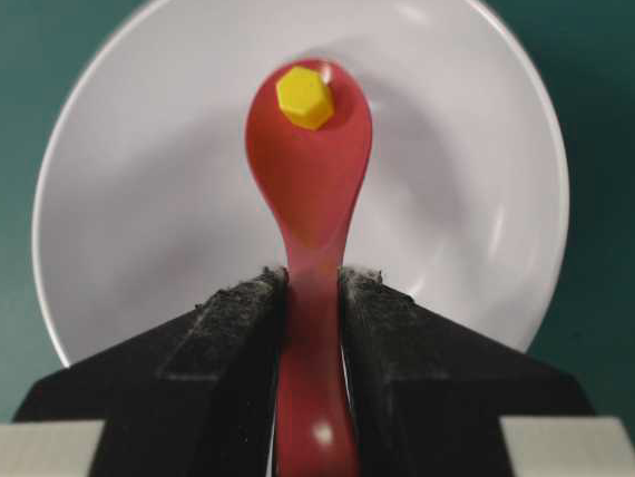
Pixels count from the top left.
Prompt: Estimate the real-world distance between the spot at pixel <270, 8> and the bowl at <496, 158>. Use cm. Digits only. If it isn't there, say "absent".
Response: 8.2

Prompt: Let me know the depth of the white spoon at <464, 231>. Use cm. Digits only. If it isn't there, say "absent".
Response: absent

